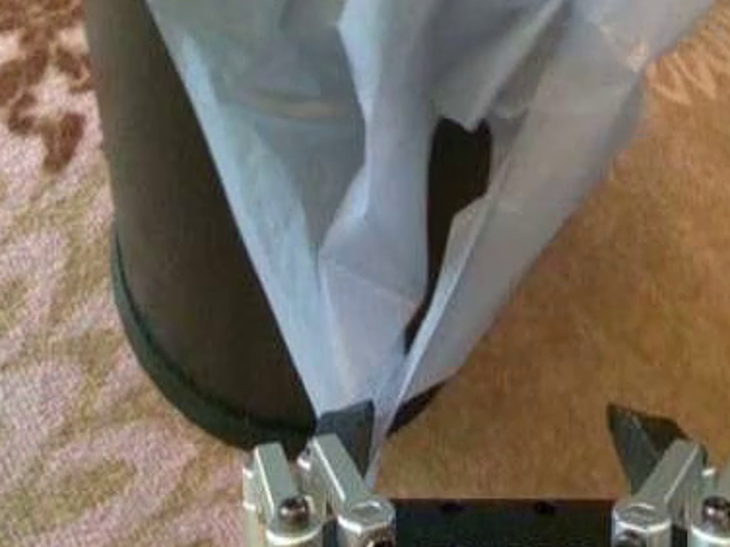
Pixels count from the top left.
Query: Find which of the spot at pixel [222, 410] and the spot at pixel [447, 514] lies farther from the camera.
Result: It would be the spot at pixel [222, 410].
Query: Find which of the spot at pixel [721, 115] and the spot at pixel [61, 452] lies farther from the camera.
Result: It would be the spot at pixel [721, 115].
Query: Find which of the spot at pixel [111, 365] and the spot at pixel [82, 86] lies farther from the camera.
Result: It would be the spot at pixel [82, 86].
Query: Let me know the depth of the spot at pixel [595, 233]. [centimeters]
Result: Roughly 46 cm.
